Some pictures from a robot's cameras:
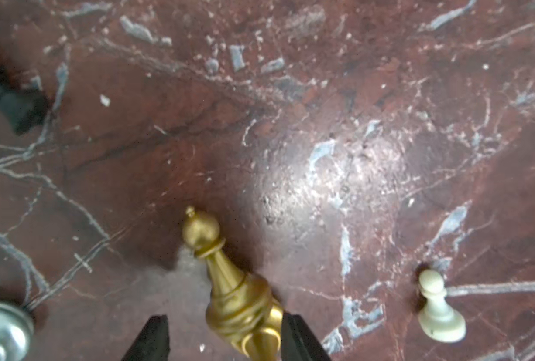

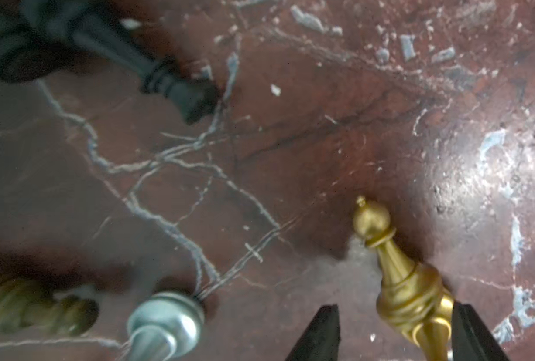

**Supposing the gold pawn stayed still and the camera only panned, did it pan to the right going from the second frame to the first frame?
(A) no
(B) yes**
(B) yes

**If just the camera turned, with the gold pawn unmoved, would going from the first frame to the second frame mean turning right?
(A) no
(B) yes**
(A) no

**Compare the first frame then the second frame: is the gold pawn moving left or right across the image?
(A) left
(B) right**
(B) right

